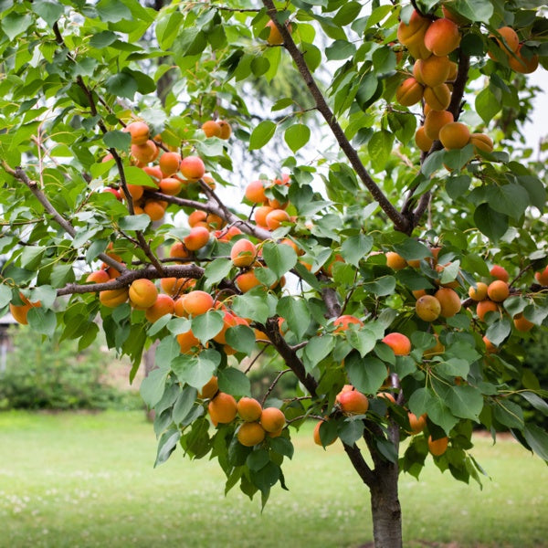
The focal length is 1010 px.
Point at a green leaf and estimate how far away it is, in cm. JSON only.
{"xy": [365, 373], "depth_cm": 135.8}
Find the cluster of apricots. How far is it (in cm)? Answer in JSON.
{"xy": [443, 78], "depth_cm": 133.7}
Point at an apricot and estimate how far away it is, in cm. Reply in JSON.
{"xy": [442, 36], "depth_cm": 124.5}
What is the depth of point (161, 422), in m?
1.366
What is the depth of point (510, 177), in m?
1.327
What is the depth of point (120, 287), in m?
1.468
